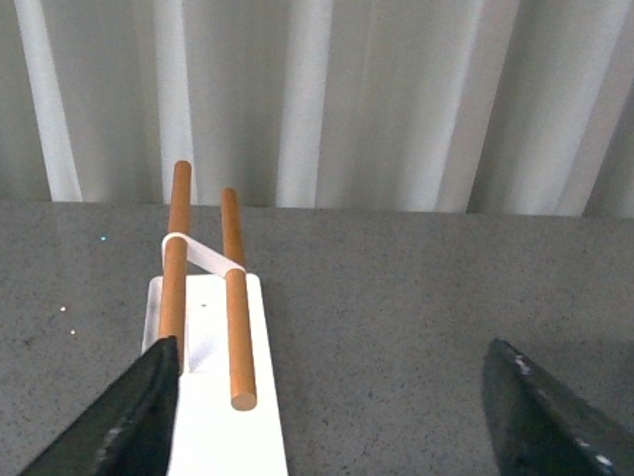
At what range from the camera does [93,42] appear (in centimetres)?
60.9

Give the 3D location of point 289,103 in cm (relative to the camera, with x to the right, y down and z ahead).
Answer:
(-3.2, -15.4, 66.4)

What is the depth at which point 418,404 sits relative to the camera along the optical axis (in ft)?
1.560

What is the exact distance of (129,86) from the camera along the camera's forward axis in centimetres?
66.5

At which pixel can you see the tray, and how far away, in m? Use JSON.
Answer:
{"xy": [222, 450], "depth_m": 0.413}

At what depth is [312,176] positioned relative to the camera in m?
0.710

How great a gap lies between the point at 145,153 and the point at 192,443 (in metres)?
0.416

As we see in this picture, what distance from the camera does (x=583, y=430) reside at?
0.078 m

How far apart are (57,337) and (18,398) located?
2.87 inches

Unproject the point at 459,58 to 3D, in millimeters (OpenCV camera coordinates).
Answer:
(154, -196, 645)

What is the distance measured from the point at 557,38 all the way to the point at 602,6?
5.3cm

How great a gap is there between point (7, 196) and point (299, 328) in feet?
1.471

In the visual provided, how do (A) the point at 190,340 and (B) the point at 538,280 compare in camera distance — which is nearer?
(A) the point at 190,340

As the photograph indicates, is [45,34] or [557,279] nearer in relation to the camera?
[45,34]

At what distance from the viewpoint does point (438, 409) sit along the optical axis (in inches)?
18.63

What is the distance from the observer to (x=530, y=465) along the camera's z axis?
87mm

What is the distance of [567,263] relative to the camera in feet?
2.243

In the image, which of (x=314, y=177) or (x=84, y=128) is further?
(x=314, y=177)
